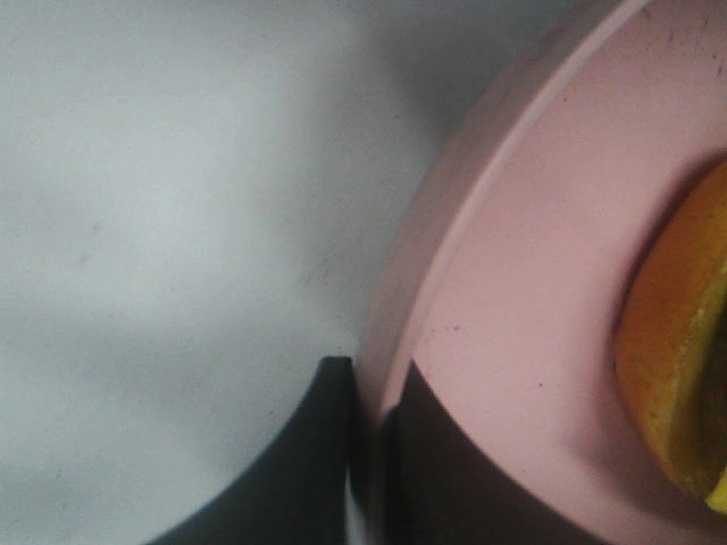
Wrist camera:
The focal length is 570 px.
Depth of the burger at pixel (683,375) from the viewer? Give it in cm. No need to be exact. -> 13 centimeters
Report the depth value at the pink plate at pixel (535,284). Give it in cm. No need to be exact. -> 12 centimeters
What distance is the surface at (561,388) from the camera at? Give it in cm. No need to be exact. -> 13 centimeters
